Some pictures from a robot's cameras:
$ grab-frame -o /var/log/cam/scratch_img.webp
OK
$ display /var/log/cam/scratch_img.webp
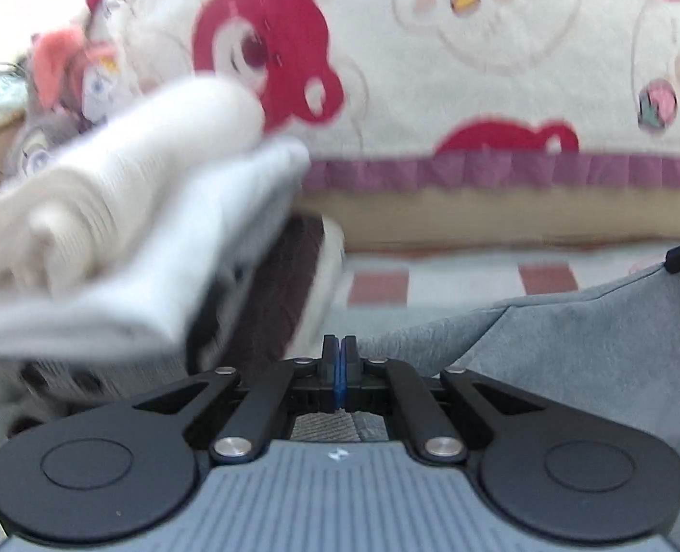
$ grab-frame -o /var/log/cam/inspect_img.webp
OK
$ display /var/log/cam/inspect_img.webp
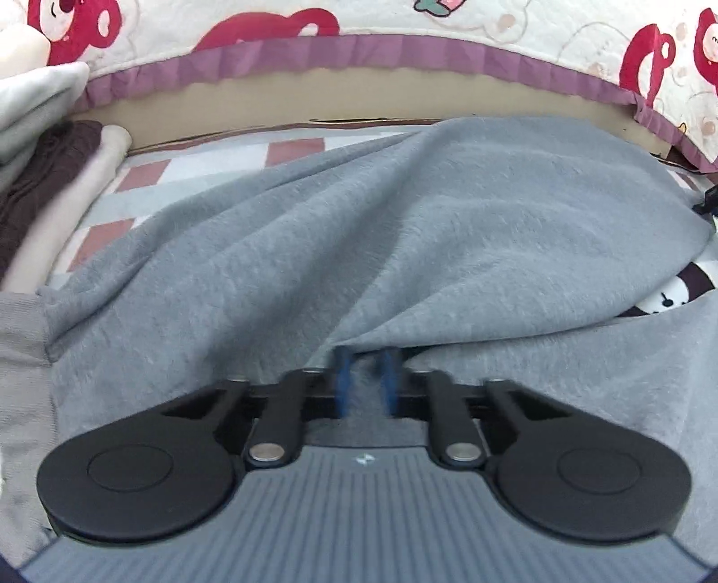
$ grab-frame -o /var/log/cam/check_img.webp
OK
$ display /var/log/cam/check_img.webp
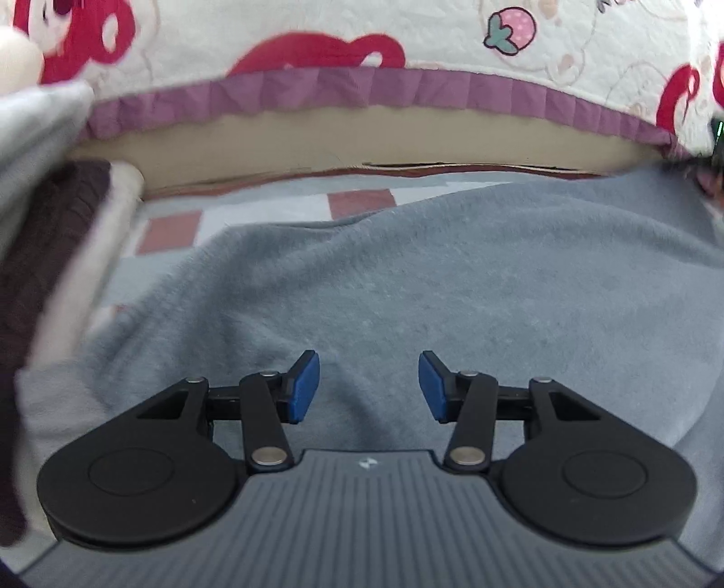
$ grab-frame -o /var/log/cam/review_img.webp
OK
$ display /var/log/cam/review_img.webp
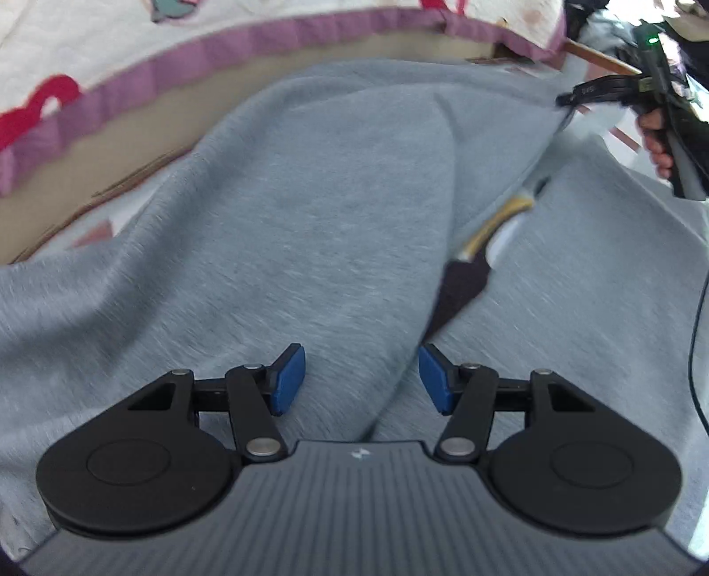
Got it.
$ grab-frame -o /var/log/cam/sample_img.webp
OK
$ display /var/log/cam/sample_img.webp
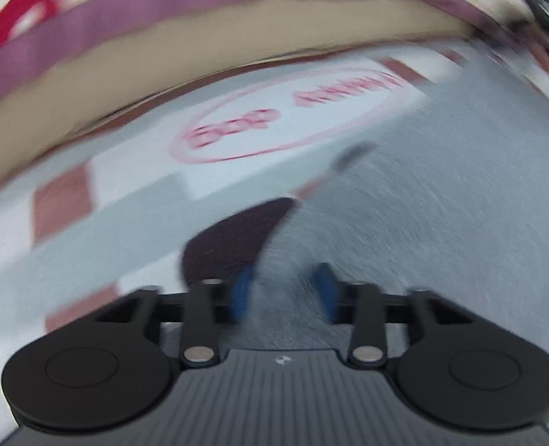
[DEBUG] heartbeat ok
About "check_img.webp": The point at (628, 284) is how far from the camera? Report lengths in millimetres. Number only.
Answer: 276
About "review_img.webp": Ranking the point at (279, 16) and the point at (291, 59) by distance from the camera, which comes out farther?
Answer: point at (291, 59)
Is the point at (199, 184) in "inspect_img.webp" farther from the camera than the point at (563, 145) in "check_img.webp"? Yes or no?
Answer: no
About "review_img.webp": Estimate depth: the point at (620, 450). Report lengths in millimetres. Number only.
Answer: 48
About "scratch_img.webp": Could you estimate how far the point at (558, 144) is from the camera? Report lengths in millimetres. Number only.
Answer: 350
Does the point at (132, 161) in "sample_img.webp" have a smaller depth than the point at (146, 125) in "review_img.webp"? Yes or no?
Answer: yes
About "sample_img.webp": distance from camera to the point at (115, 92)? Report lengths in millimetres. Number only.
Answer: 239
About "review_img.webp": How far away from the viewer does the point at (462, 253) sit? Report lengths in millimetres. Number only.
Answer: 231
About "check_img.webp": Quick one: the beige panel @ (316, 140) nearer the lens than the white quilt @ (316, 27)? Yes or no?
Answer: no
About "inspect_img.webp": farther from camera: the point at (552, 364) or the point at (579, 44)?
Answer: point at (579, 44)
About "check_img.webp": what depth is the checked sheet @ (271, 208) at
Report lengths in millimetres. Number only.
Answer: 345
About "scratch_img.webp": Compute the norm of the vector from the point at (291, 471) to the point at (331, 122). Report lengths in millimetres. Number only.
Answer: 414
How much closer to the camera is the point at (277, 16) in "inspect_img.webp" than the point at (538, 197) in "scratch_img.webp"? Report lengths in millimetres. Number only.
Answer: 94
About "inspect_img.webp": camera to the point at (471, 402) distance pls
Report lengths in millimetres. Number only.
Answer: 88
